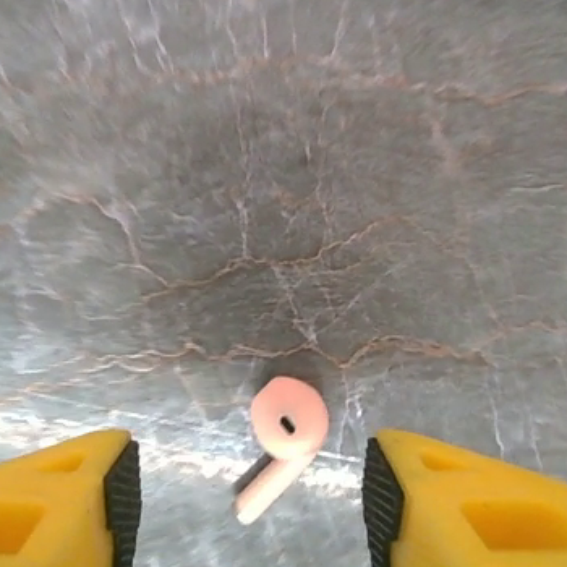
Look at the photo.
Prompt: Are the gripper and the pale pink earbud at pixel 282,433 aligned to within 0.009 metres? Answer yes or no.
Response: no

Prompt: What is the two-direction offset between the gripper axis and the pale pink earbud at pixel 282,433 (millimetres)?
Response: right 6 millimetres, then down 21 millimetres

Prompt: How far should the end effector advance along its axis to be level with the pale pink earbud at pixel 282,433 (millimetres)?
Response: 27 millimetres

